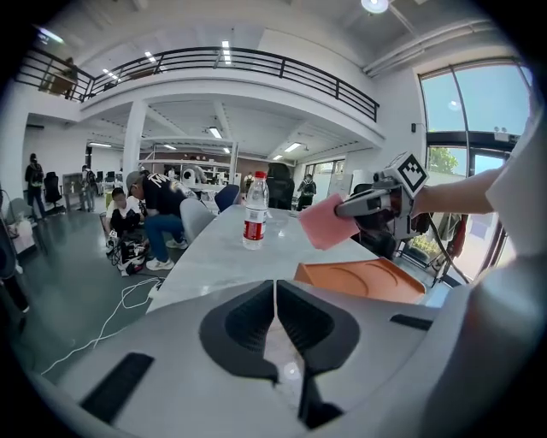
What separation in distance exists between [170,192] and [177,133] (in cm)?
444.0

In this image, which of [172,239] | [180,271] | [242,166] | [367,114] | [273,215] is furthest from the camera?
[242,166]

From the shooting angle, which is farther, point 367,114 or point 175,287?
point 367,114

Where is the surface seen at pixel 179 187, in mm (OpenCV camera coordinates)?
(-811, -266, 957)

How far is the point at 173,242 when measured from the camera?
1.40 m

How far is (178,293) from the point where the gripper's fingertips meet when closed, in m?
0.21

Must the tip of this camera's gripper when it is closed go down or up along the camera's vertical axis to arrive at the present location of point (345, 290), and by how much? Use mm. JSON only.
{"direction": "down", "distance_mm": 56}

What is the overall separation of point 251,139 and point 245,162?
0.97 meters

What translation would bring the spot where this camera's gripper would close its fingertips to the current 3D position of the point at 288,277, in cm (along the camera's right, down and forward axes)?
(2.8, 8.5, 17.5)

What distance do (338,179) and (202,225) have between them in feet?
12.55

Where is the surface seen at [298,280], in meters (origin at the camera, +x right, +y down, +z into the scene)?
(0.043, 0.104, 0.204)

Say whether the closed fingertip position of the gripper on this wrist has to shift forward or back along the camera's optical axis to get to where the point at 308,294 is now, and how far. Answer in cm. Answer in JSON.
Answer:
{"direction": "back", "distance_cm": 3.1}

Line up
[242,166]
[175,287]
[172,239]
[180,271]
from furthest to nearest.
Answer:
[242,166]
[172,239]
[180,271]
[175,287]

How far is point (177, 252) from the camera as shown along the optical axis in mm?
1330

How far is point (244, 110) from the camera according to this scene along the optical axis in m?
2.51

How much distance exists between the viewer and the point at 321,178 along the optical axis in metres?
4.83

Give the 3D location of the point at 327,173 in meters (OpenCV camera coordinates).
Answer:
(2.129, -1.770, 4.670)

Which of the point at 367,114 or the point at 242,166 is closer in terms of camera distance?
the point at 367,114

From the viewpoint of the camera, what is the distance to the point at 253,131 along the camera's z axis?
3660mm

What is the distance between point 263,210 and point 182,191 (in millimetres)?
1000

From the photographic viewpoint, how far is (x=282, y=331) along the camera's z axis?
0.519 ft

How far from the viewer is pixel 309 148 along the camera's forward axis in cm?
451.0

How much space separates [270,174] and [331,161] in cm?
419.7

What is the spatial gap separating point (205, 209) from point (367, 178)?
3477mm

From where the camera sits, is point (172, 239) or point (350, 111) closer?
point (172, 239)

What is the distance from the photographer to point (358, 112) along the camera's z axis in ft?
6.54

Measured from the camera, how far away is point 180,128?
3.35m
